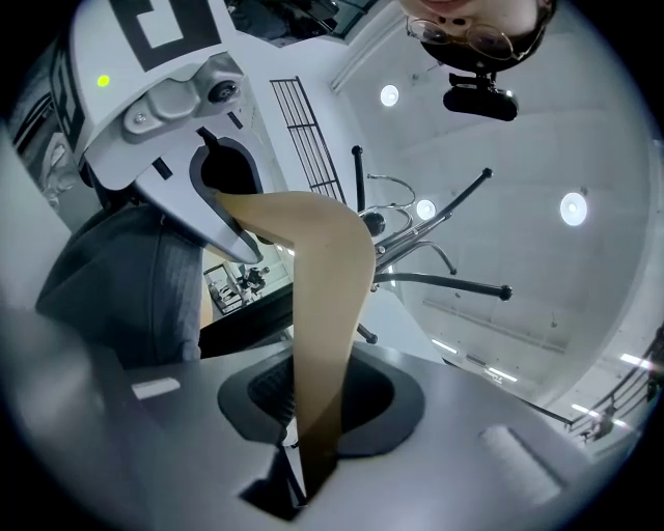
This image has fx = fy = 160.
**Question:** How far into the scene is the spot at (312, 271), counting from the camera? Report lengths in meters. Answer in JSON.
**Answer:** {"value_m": 0.09}

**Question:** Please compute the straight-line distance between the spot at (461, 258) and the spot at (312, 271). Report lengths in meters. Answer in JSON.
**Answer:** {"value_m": 4.98}

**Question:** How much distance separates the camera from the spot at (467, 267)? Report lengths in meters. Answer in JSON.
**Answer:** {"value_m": 3.48}

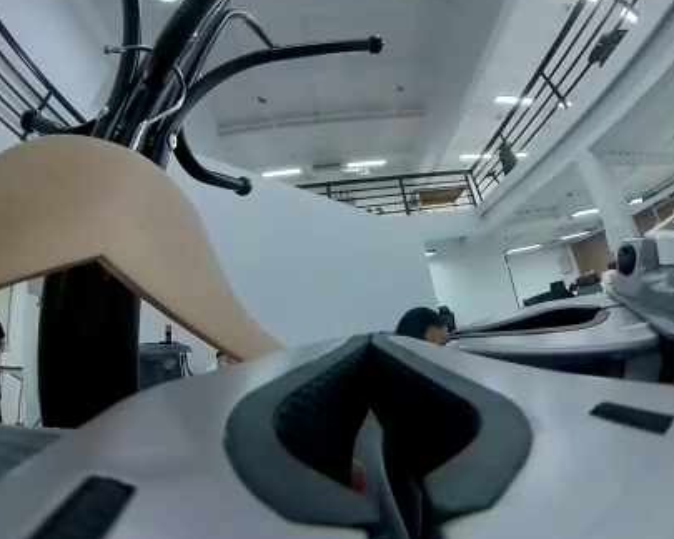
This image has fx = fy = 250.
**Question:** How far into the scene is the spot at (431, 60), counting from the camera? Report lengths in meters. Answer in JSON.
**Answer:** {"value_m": 3.23}

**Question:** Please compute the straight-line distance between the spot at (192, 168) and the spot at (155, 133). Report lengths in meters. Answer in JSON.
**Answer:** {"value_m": 0.05}

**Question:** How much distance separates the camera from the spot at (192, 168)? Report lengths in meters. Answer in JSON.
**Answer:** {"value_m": 0.19}

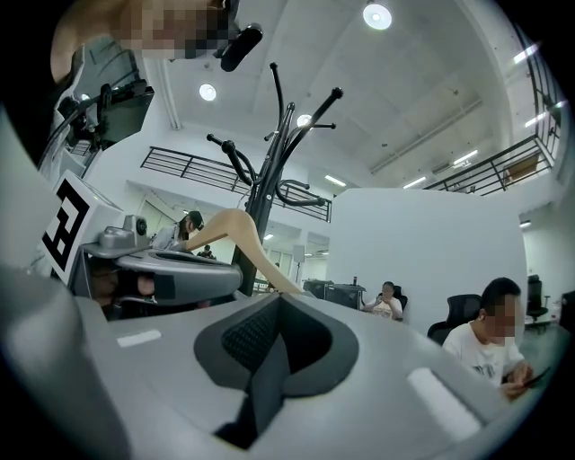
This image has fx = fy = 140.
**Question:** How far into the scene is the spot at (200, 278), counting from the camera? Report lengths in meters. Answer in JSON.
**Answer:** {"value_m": 0.08}

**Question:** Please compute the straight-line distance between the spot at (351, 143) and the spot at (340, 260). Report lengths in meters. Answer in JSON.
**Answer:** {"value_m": 3.82}

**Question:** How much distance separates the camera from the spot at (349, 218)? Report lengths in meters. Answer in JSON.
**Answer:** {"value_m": 3.24}

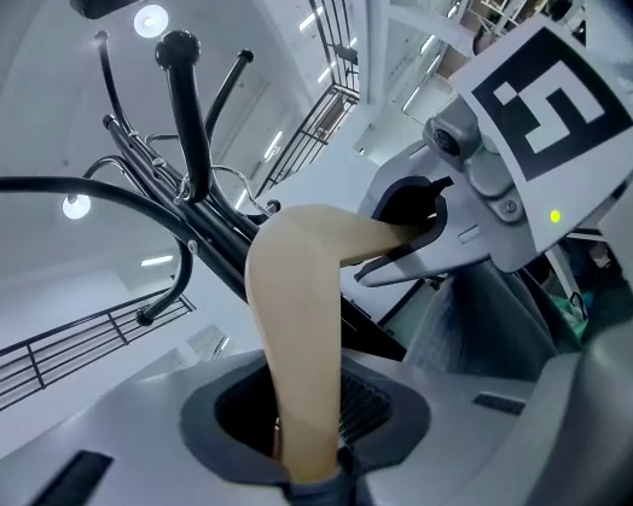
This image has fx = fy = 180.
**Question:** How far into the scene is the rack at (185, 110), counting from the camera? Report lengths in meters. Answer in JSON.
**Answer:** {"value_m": 0.07}

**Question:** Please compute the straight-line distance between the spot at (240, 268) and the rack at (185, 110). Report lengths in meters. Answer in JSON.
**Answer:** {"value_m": 0.11}

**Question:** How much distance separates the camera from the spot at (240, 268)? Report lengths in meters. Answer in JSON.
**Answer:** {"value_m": 0.13}

